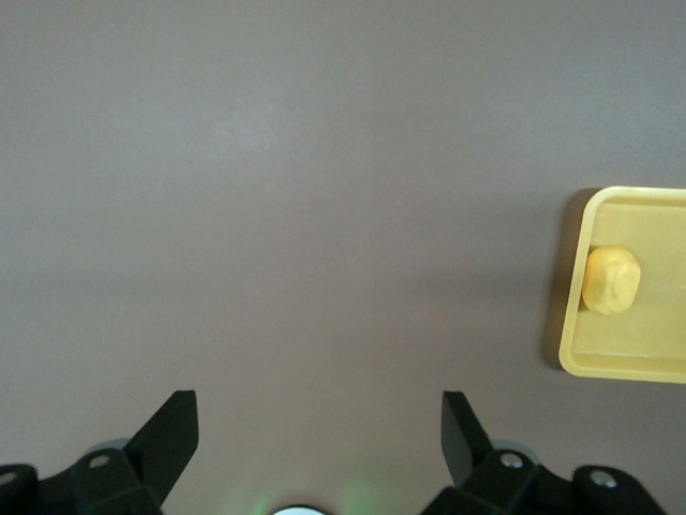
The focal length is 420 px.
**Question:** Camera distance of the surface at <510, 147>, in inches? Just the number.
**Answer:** 21.1

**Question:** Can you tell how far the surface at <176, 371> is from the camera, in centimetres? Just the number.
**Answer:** 64.8

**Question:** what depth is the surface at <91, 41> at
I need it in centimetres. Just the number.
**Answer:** 54.7

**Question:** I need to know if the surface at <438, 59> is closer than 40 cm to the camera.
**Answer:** No

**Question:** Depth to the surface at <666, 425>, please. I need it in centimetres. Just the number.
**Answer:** 60.2

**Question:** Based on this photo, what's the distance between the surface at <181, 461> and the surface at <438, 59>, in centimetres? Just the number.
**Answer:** 52.8

